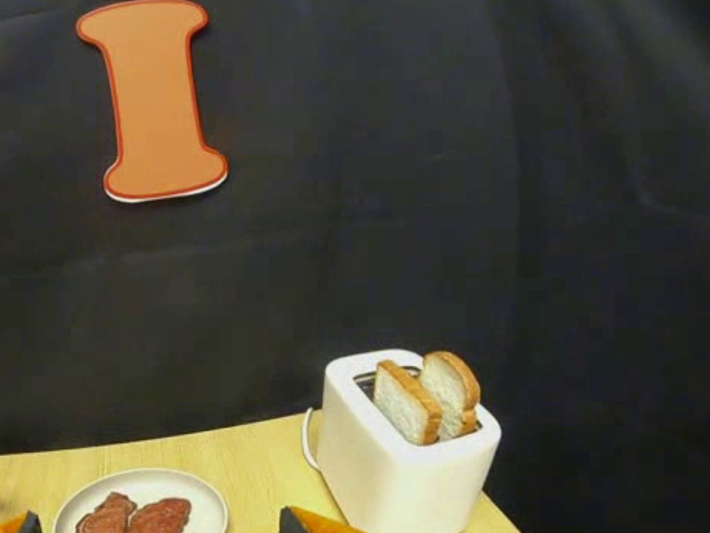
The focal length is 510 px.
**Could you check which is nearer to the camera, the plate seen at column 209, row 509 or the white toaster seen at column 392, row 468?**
the white toaster

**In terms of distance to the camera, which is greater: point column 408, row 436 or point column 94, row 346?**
point column 94, row 346

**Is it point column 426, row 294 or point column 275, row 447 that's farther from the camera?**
point column 426, row 294

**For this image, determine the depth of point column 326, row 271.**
27.7 in

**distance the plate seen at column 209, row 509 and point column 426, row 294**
18.8 in

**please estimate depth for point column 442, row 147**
28.8 in

